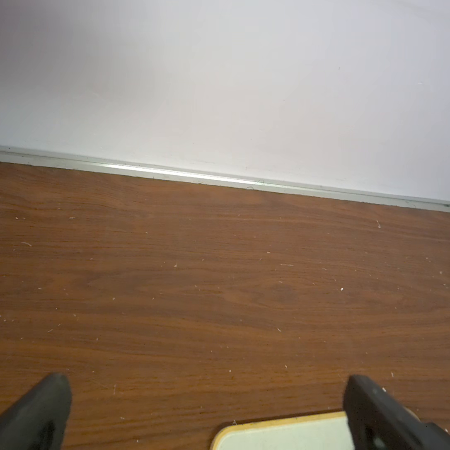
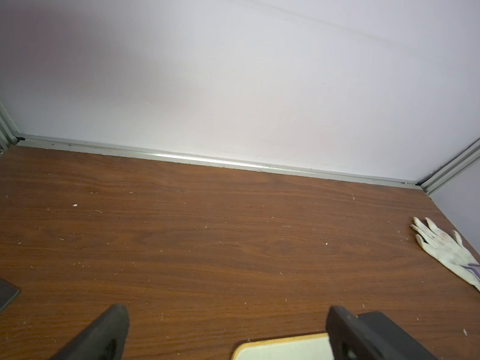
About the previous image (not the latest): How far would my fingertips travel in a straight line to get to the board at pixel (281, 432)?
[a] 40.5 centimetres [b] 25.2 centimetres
[b]
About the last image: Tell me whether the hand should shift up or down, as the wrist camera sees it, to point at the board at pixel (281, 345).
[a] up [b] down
[b]
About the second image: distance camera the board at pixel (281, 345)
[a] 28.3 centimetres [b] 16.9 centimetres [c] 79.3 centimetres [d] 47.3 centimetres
[a]
